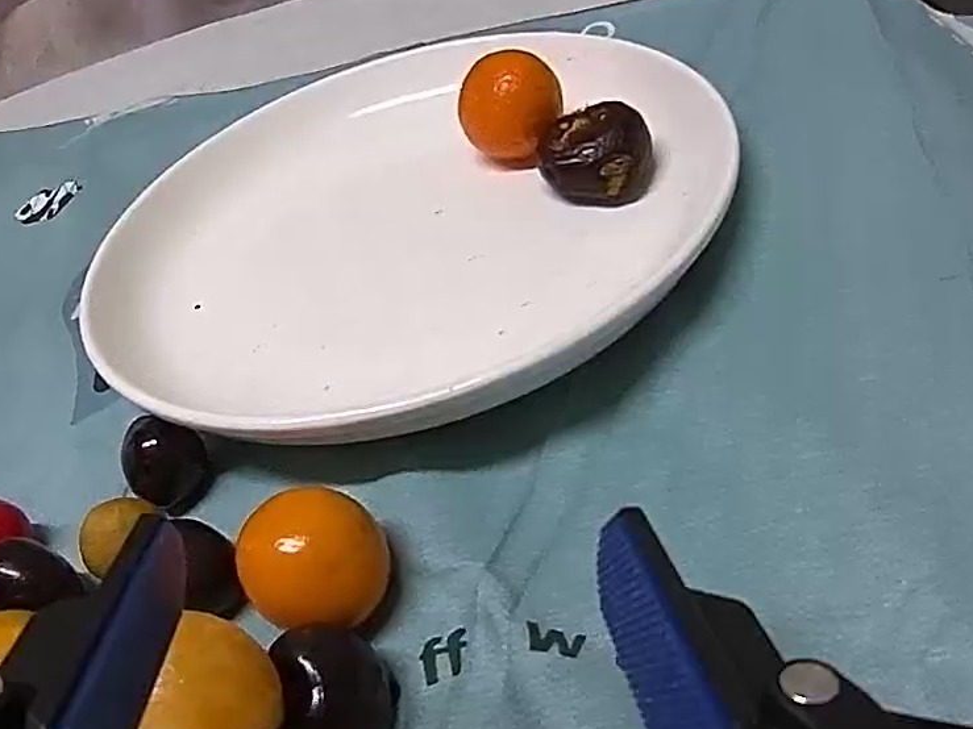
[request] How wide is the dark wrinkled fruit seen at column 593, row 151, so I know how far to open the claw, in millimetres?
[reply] 42
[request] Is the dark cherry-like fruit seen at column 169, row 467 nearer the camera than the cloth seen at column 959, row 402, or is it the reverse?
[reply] cloth
